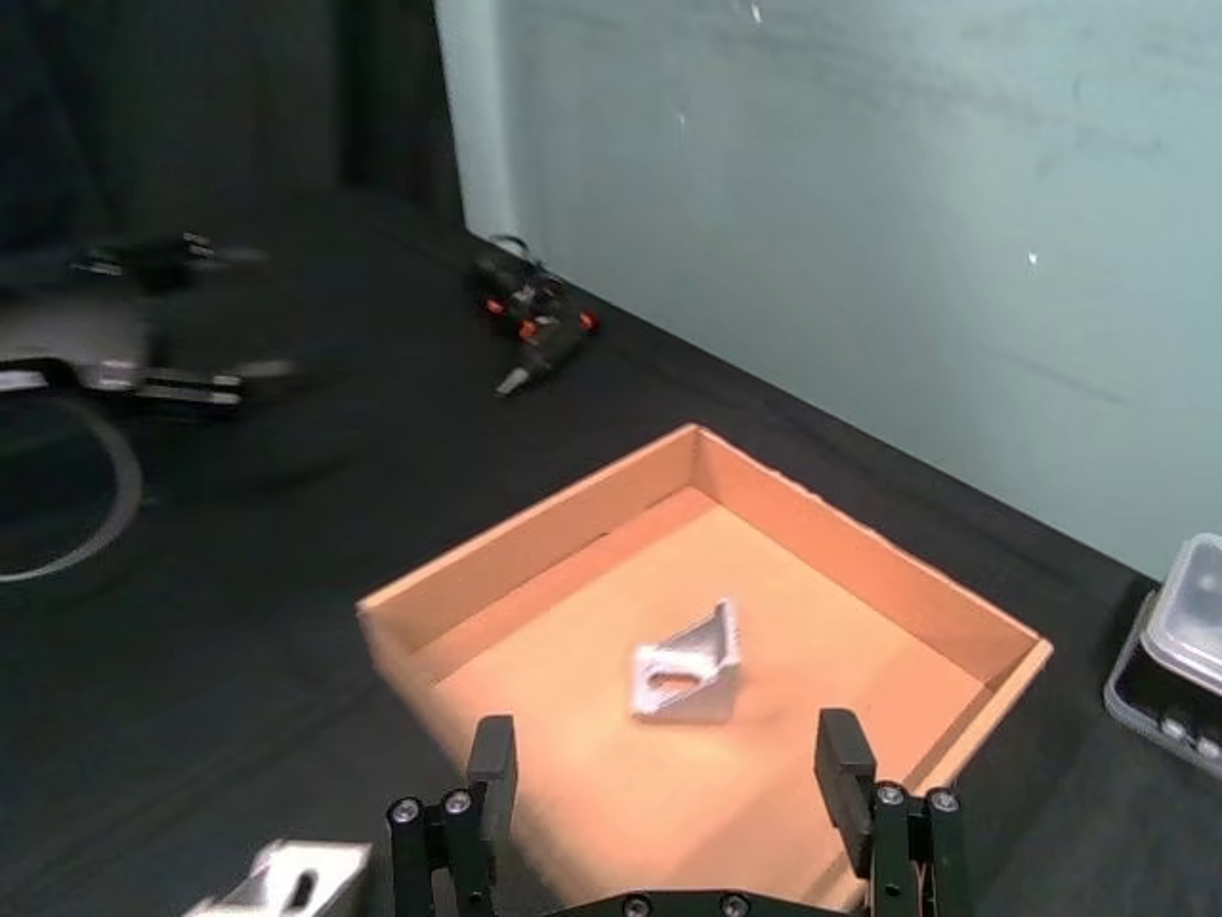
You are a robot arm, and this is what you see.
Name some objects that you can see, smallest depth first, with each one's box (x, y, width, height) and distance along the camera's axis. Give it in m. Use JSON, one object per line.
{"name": "silver metal bracket", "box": [185, 841, 185, 76], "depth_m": 0.255}
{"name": "clear plastic container", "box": [1104, 592, 118, 186], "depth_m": 0.303}
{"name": "silver metal bracket", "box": [632, 598, 109, 124], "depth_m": 0.327}
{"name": "orange cardboard box", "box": [359, 426, 693, 481], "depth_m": 0.354}
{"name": "black power tool", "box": [472, 235, 128, 162], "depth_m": 0.530}

